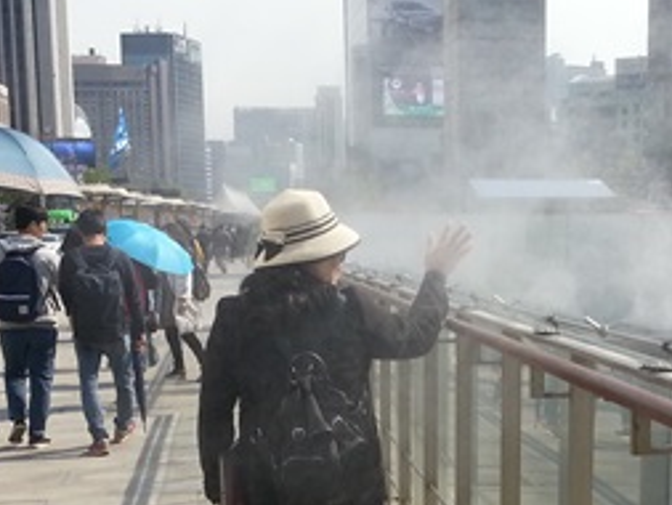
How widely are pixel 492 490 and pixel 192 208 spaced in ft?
107

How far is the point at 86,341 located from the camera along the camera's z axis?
7.50 metres

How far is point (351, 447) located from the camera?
8.82ft

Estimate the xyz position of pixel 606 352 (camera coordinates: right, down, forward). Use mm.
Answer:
(651, 239, 2670)

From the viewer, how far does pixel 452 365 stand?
394cm

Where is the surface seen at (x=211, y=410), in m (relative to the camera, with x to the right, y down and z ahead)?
(-0.30, 0.39, 2.83)

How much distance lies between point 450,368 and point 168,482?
3.06 meters

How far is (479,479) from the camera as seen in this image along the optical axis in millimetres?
3600

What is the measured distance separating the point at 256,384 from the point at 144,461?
15.5ft

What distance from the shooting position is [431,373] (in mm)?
4141

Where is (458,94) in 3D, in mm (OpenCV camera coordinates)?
(4505, -5760, 41591)

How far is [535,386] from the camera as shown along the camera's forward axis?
283 centimetres

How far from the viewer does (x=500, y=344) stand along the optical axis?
10.0ft

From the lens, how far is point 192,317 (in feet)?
35.6

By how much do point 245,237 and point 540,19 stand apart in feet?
42.0

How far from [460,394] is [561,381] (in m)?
0.90

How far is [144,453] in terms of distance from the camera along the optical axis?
7.52 meters
